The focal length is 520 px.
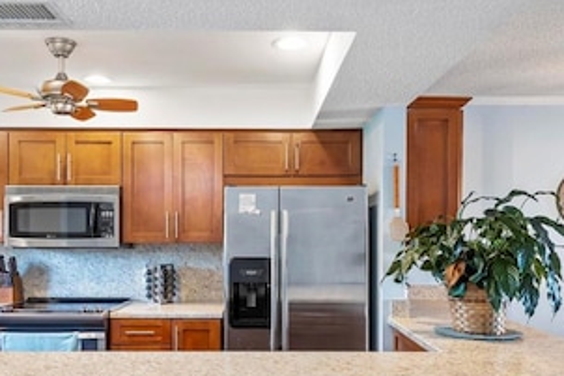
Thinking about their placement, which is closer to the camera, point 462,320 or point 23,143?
point 462,320

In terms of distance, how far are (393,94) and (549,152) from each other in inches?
66.6

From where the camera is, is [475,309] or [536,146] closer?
[475,309]

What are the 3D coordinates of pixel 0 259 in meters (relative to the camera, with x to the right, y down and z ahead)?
(-2.07, 0.53, 3.74)

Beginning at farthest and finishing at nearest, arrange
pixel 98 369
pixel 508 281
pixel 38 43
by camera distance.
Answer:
pixel 38 43 > pixel 508 281 > pixel 98 369

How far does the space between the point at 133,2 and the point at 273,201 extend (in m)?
1.75

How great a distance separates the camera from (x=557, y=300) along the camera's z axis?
1.96 meters

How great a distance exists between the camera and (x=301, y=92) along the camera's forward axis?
3.73m

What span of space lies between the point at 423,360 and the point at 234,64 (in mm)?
2143

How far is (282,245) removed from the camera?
10.6ft

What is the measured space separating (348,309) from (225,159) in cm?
135

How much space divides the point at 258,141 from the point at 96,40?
1.30 m

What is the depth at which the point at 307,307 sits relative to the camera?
318cm

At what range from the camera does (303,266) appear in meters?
3.21

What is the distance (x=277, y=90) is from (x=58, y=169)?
5.38 ft

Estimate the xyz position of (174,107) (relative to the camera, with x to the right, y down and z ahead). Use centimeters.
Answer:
(-76, -55, 372)

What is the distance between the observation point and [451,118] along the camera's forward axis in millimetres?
3350

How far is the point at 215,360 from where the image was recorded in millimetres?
1699

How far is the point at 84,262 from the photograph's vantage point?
3928mm

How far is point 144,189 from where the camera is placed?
367cm

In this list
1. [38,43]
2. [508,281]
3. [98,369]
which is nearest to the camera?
[98,369]

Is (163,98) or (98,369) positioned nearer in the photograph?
(98,369)

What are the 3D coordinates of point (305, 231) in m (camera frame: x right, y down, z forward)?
(0.14, 0.28, 3.25)
